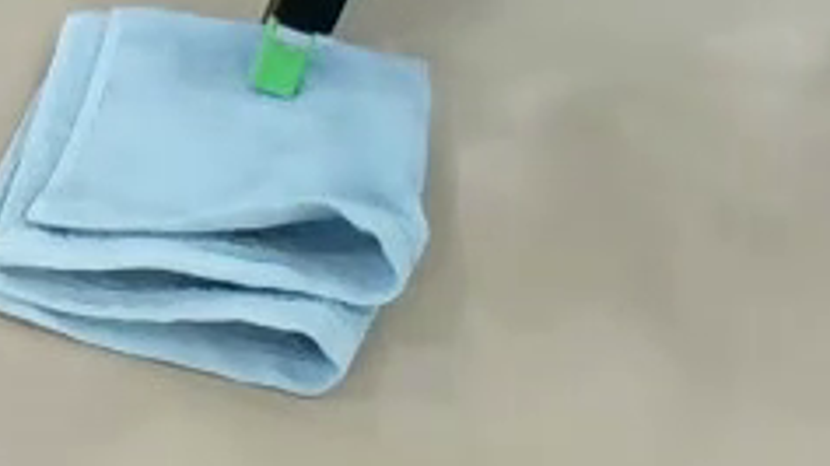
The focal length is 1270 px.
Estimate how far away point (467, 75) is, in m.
0.63
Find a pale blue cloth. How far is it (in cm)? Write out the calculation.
Pixel: (183, 218)
Endpoints: (10, 144), (426, 244)
Size in pixels = √((426 - 10)² + (244 - 144)²) = 428 px
Physical size ≈ 19.1 cm
Depth = focal length × physical size / size in pixels = 1270 × 19.1 / 428 = 56.7 cm
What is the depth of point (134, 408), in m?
0.49
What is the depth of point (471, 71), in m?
0.63
